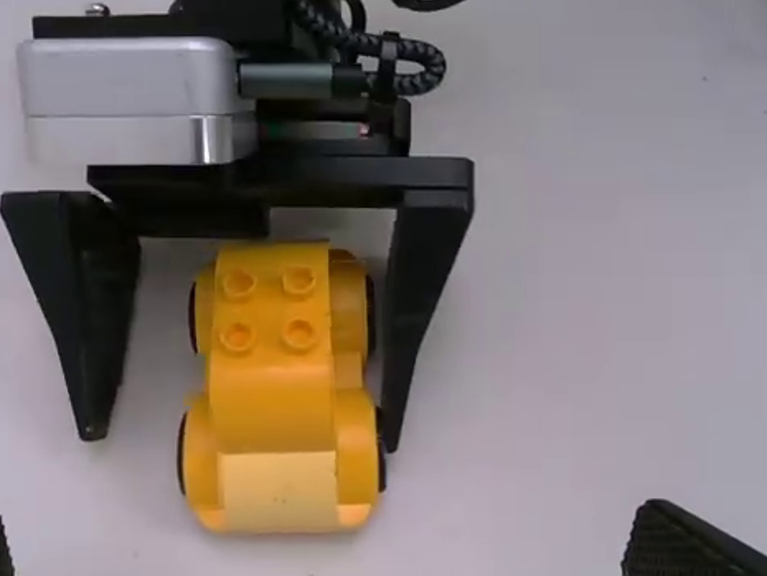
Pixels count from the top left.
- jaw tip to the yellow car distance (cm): 7.8
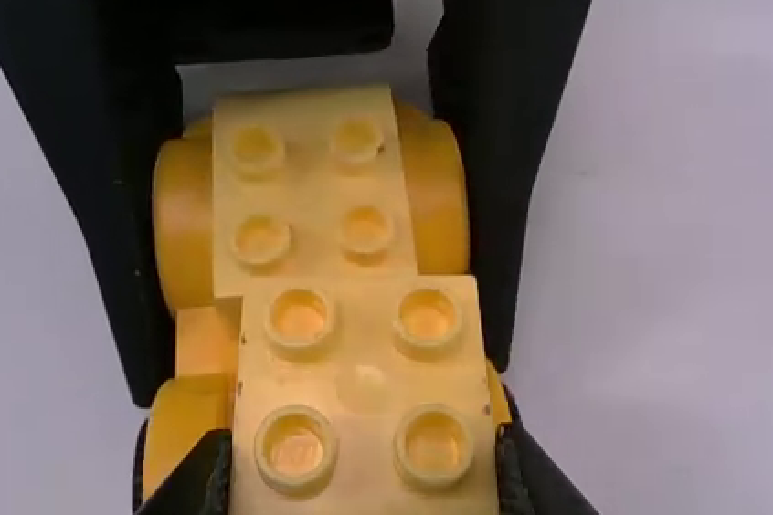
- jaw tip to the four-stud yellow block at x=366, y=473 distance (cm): 1.0
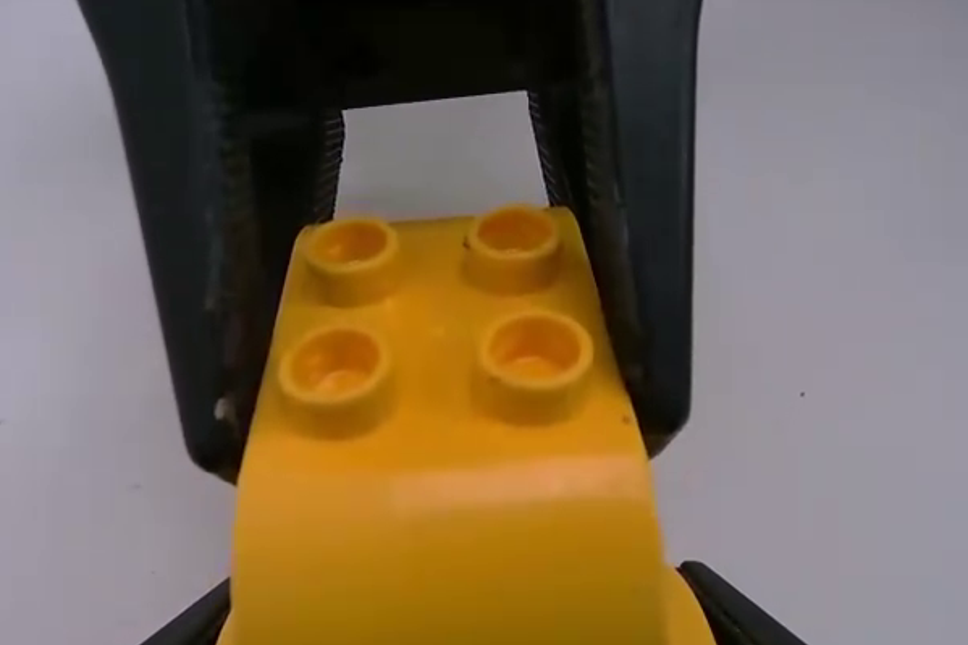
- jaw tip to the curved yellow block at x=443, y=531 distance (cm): 4.7
